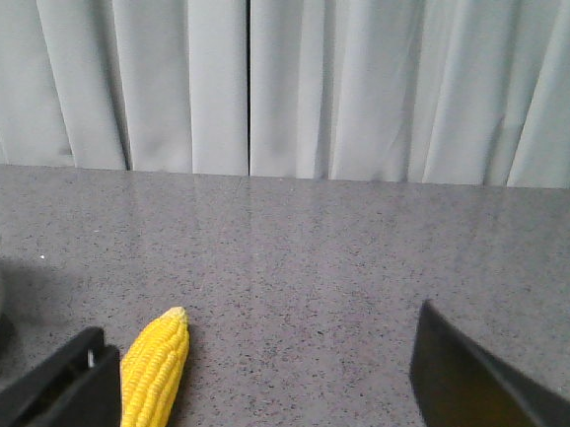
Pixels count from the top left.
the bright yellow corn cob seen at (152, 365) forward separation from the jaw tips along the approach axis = 19.3cm
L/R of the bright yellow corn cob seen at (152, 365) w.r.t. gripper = left
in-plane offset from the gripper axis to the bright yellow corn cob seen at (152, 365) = left by 7.7cm and down by 14.5cm
